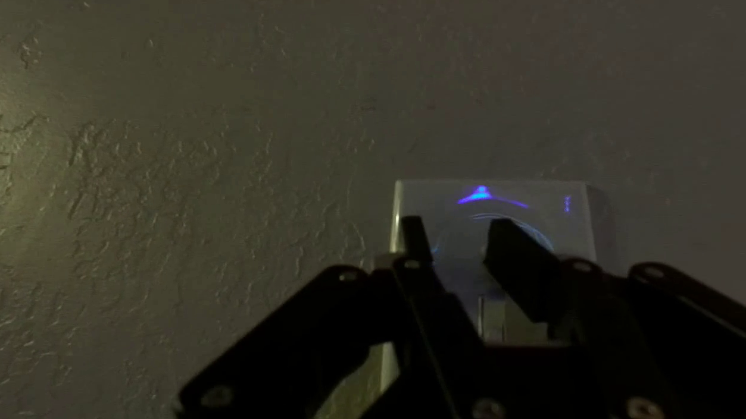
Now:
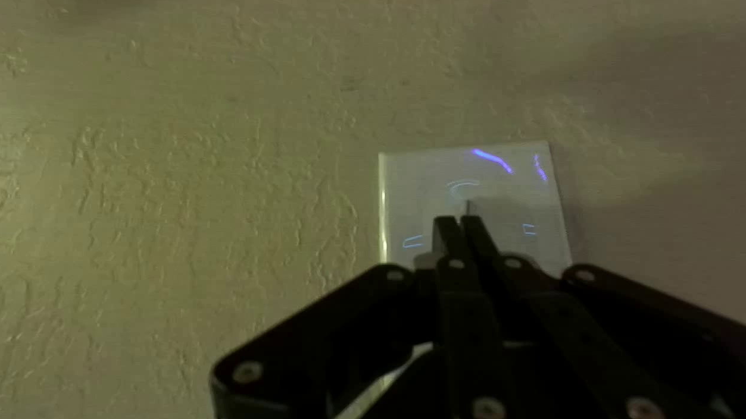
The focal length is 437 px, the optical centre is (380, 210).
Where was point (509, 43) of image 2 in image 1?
[548, 74]
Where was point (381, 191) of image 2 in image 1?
[395, 220]
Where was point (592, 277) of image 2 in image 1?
on the gripper
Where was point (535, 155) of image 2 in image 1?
[569, 195]
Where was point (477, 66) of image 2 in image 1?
[511, 95]
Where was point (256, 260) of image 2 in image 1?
[249, 287]
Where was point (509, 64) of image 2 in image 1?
[548, 96]
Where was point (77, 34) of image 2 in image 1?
[95, 29]
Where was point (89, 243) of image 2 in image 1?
[74, 250]
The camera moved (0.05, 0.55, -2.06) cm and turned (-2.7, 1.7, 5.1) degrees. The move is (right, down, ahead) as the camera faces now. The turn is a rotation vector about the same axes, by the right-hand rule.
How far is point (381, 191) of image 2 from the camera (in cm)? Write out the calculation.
Same point in image 1: (395, 220)
Lens distortion: small
Corrected for the turn = (395, 220) rotated by (2.7, -1.7, -5.1) degrees = (382, 199)
Shift in y = 199 - 191 = 8 px, too small to triangulate
Estimated depth ≈ 20.9 cm
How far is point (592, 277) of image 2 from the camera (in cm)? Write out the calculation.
Same point in image 1: it moves with the camera, so can't triangulate
Estimated depth ≈ 11.8 cm
